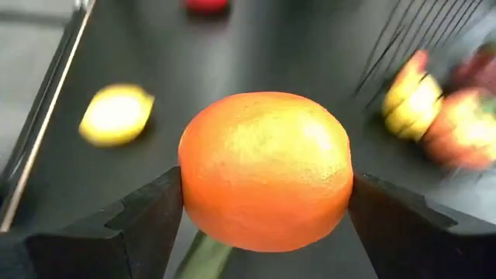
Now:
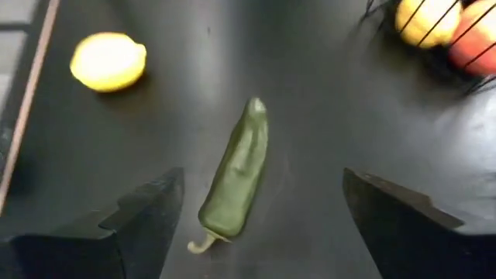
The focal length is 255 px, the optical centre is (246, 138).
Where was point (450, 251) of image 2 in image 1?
on the gripper
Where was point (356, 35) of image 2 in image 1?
[345, 113]
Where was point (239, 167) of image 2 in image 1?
hidden
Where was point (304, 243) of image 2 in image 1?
out of view
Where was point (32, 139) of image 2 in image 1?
[37, 173]
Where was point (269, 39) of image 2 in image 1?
hidden
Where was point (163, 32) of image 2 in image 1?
[171, 86]
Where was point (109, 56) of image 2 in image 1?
[117, 114]
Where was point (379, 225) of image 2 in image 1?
on the gripper
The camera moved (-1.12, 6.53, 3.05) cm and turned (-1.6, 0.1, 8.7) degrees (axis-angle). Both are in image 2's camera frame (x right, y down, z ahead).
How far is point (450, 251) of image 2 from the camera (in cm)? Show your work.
Same point in image 1: it moves with the camera, so can't triangulate
Estimated depth ≈ 5.9 cm
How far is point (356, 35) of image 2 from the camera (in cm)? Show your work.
Same point in image 1: (345, 113)
Lens distortion: small
Corrected for the turn = (345, 113) rotated by (1.6, -0.1, -8.7) degrees = (339, 91)
Shift in y = 91 − 35 = 56 px
Pixels from centre = 91 − 138 = -47 px
Depth = (focal length × move down − pixels from centre × move ahead) ÷ shift = (255 × 6.53 − (-47) × 3.05) ÷ 56 = (1665.15 − (-143.35)) ÷ 56 = 1808.5 ÷ 56 = 32.3 cm
